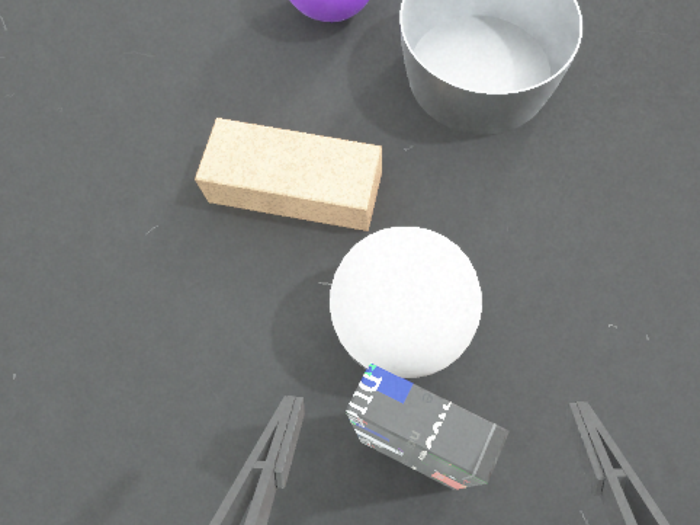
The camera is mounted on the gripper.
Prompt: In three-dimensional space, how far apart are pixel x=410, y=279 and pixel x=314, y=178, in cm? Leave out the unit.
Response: 9

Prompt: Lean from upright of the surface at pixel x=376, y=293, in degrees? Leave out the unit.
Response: 66

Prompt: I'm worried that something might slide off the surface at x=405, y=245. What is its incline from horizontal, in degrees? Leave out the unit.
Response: 27

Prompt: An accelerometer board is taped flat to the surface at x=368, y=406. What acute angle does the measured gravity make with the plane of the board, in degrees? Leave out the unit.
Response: 90

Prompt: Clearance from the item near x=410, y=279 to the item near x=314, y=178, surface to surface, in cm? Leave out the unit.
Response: 2

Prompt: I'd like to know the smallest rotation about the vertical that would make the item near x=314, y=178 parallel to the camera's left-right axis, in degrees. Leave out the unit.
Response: 13

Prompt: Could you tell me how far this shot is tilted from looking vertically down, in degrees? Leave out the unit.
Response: 22

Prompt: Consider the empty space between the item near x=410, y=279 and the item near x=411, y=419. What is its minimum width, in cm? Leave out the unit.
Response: 1

